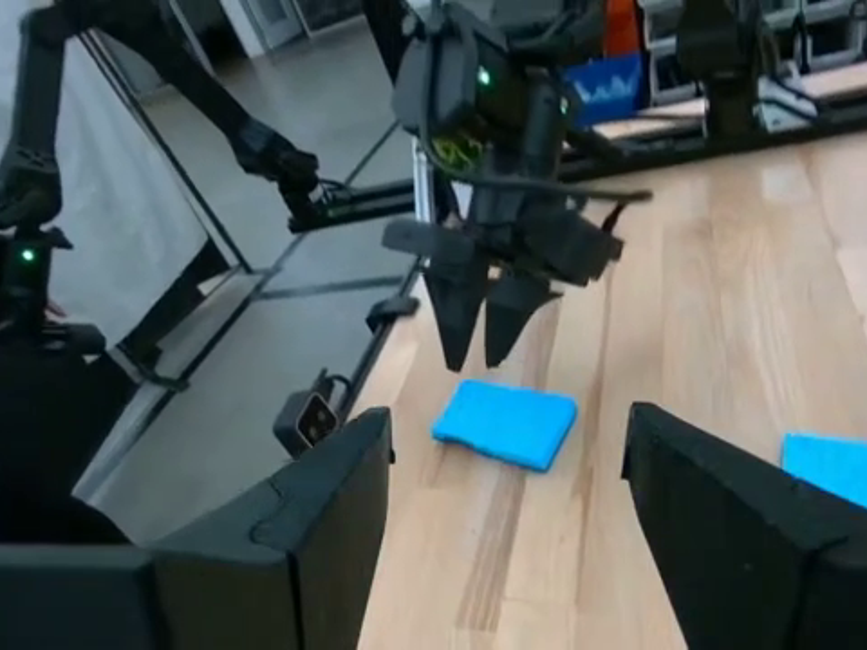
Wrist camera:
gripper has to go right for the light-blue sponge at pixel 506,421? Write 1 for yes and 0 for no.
1
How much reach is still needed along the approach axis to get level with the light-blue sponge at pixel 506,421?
302 mm.
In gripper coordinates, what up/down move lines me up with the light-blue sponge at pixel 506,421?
Down by 172 mm.
